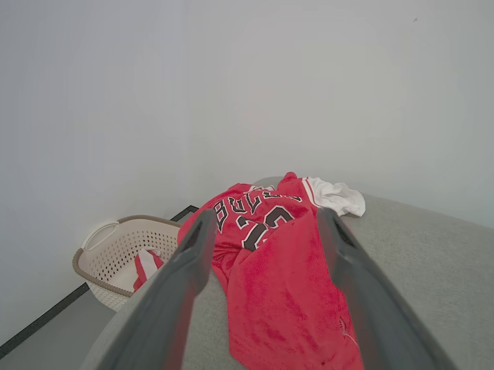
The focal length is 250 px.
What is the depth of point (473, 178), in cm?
56.7
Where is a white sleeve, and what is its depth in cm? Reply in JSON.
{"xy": [332, 196], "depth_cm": 45.4}
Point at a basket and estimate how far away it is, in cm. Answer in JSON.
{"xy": [103, 260], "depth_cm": 69.4}
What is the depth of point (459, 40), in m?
0.484
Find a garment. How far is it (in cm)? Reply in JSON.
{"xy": [290, 330], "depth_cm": 23.5}
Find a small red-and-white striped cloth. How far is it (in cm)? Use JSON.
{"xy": [148, 262], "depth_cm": 75.5}
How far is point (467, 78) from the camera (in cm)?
50.2
